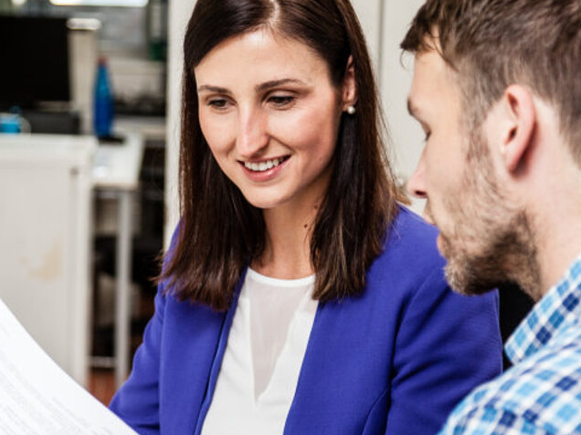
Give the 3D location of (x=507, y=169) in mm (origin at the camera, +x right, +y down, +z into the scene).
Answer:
(140, -32, 834)

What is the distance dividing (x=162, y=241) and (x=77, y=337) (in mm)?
1462

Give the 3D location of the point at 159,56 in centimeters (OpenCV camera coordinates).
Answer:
(-65, -80, 621)

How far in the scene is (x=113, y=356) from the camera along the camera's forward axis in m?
4.55

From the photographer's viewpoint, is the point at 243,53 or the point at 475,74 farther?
the point at 243,53

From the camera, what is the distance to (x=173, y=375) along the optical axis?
133cm

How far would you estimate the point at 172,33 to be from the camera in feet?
6.89

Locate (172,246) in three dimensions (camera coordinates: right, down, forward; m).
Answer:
(-0.14, 0.03, 1.45)

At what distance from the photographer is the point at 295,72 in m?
1.30

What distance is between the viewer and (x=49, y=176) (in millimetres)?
3373

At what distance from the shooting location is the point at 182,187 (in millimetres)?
1445

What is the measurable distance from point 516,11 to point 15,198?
8.82ft

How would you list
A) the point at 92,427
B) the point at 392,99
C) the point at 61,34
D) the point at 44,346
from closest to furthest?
the point at 92,427 → the point at 392,99 → the point at 44,346 → the point at 61,34

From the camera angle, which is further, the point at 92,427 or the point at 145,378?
the point at 145,378

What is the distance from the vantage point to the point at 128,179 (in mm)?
3952

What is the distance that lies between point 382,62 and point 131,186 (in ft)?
5.81

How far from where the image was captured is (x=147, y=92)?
6107 millimetres

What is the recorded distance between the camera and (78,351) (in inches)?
137

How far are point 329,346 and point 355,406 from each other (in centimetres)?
7

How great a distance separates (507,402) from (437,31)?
314mm

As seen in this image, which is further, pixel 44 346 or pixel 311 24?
pixel 44 346

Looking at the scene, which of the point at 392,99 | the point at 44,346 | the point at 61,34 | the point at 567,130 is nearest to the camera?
the point at 567,130

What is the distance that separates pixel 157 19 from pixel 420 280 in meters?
5.15
